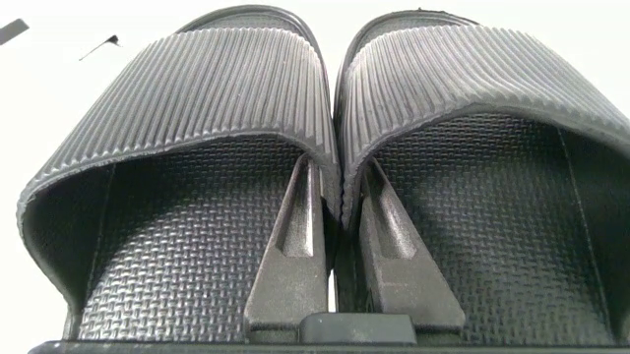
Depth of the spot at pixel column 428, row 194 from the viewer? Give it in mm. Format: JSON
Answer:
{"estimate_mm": 108}
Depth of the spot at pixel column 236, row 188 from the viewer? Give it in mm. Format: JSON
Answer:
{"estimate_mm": 109}
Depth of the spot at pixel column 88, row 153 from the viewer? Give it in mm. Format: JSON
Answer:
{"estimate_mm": 69}
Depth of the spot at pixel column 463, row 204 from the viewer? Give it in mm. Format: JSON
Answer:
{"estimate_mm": 104}
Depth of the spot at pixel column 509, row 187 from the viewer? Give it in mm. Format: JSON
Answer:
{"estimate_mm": 107}
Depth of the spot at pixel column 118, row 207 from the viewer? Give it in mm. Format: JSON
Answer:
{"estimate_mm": 102}
